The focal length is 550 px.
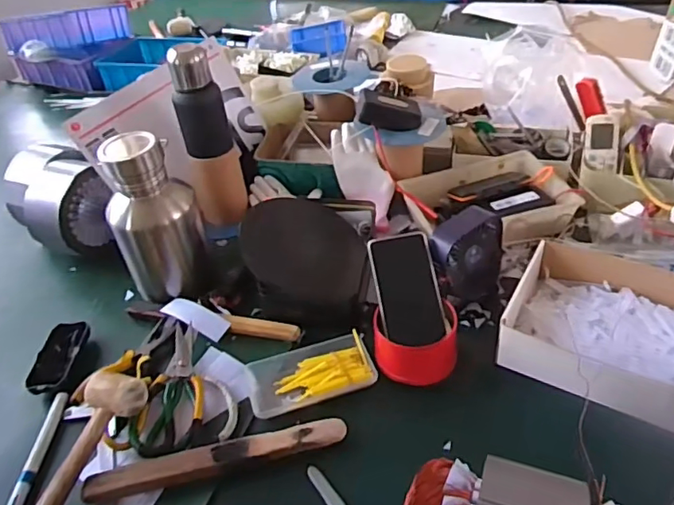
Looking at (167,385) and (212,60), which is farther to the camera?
(212,60)

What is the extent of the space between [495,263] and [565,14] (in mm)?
1051

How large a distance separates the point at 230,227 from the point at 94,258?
219 millimetres

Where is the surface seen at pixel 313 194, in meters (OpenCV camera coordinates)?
(-0.040, -0.102, 0.961)

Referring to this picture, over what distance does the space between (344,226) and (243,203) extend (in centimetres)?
19.9

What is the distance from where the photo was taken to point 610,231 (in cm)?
81.8

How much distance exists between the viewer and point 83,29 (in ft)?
4.379

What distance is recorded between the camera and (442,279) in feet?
2.317

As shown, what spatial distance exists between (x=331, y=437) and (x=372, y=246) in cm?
23.2

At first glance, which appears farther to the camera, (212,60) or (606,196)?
(212,60)

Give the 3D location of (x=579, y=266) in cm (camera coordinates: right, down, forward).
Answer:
(32.7, 1.9, 73.6)

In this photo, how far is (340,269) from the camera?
80.6cm

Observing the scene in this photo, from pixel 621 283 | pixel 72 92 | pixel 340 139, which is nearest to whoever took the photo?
pixel 621 283

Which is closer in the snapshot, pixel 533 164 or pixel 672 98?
pixel 533 164

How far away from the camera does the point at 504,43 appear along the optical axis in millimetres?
1041

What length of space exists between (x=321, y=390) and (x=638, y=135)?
2.094 feet

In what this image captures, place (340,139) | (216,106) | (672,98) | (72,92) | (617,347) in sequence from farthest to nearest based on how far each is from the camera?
(72,92) > (672,98) > (340,139) > (216,106) > (617,347)

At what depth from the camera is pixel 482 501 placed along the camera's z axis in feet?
1.218

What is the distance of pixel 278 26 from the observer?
153.6 cm

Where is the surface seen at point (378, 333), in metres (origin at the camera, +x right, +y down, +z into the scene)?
(0.051, 0.100, 0.685)

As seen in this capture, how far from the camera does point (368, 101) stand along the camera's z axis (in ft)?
2.773

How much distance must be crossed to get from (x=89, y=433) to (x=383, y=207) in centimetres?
53.5

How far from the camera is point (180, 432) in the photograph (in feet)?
2.106
